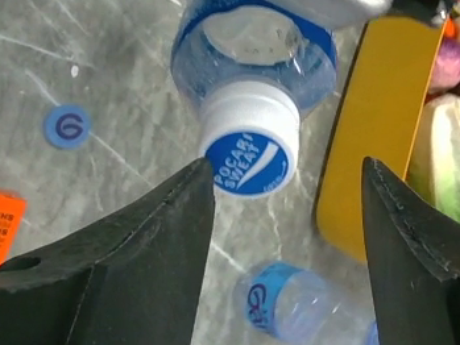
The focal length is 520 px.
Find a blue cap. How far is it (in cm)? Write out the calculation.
Location: (66, 121)
Edge pixels: (67, 104), (67, 149)
Apparent span = 149 − 104 = 45 px
Actual span ≈ 3.3 cm
Depth = focal length × actual span ÷ apparent span = 520 × 3.3 ÷ 45 = 38.1 cm
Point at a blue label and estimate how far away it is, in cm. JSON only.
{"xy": [248, 161], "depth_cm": 14.5}
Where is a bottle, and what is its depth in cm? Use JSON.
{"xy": [286, 302], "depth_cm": 43.3}
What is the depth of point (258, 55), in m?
0.161
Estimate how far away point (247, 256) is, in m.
0.493
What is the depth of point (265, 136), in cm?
14.1
